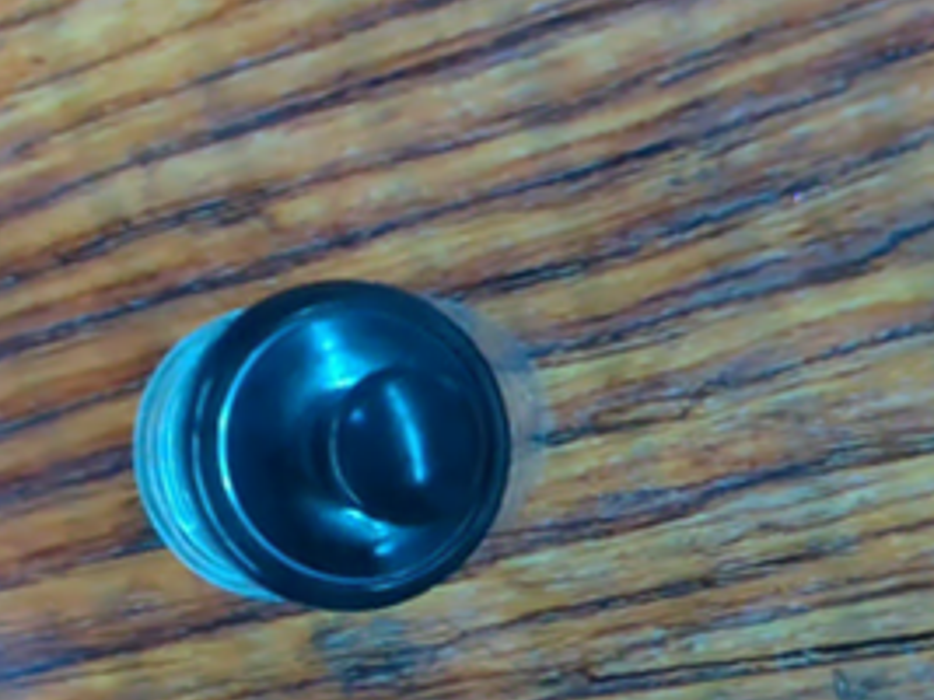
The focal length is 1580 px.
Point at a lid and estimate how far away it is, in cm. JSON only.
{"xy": [351, 425], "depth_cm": 26.8}
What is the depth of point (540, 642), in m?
0.416
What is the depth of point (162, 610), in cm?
44.2
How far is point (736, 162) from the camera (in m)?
0.384
